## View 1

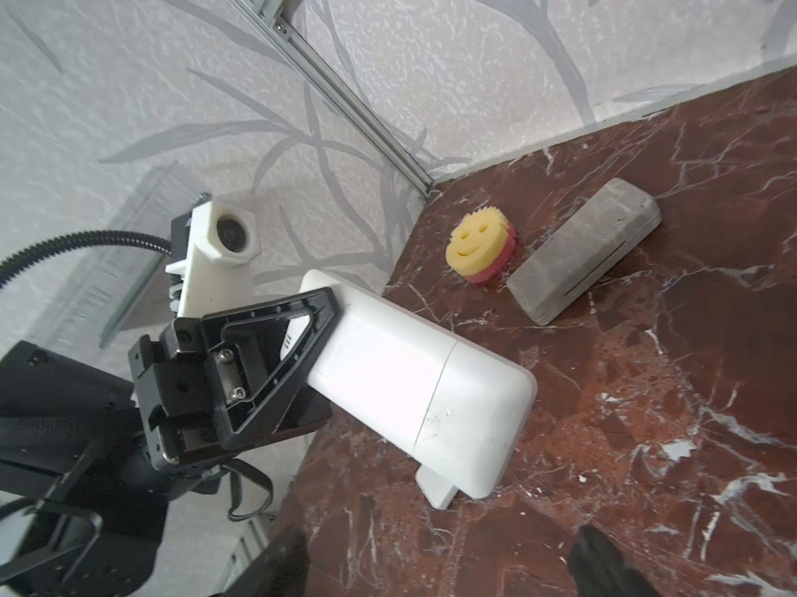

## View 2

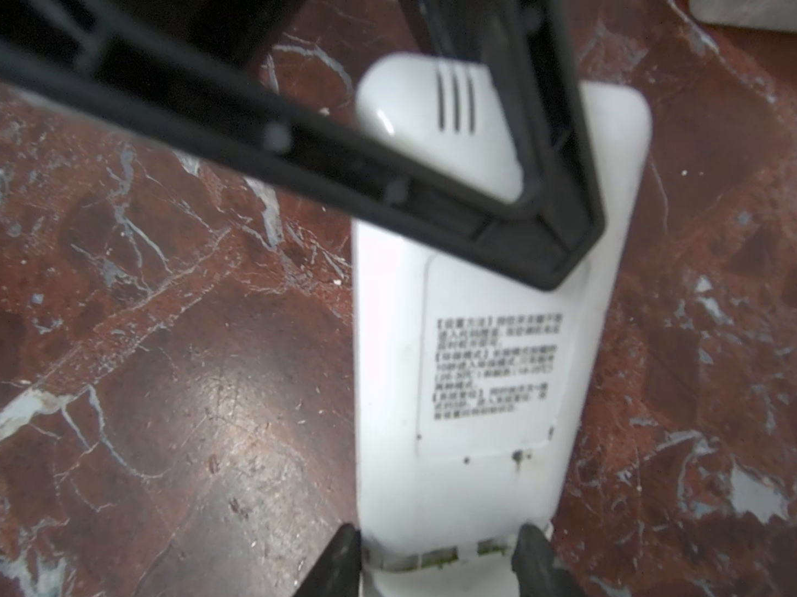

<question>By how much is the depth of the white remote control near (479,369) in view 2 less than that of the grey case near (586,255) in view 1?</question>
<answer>12.3 inches.</answer>
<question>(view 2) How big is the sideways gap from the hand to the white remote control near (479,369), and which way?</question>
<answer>Right 0.4 inches.</answer>
